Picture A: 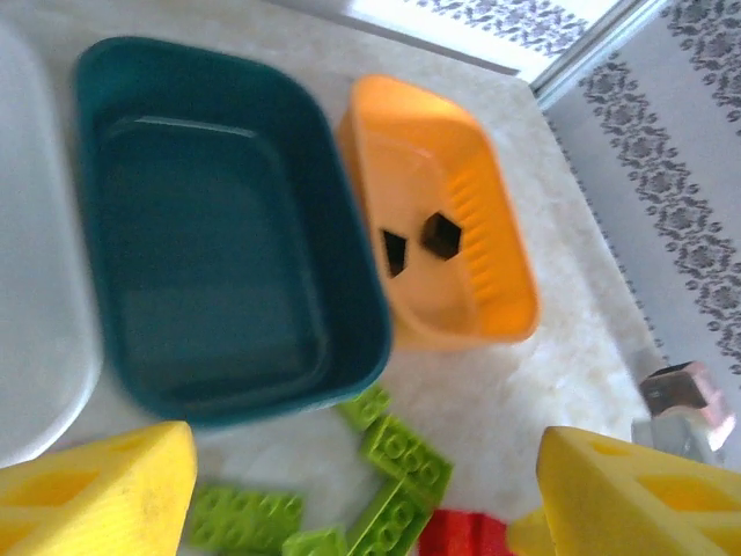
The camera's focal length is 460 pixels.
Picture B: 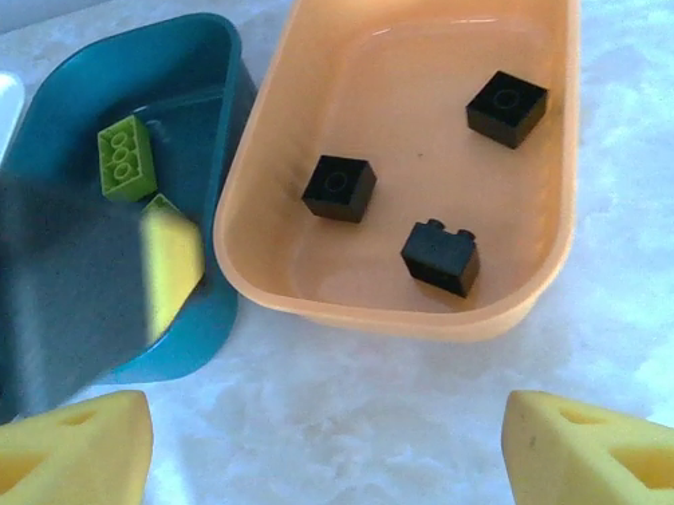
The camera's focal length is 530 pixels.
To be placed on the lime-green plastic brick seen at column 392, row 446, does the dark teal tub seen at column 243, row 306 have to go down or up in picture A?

down

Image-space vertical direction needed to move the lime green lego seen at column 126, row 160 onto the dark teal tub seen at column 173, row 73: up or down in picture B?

up

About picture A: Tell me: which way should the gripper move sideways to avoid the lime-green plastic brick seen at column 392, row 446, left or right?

left

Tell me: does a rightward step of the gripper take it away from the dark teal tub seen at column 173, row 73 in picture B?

Yep

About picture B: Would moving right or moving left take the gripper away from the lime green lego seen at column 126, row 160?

right

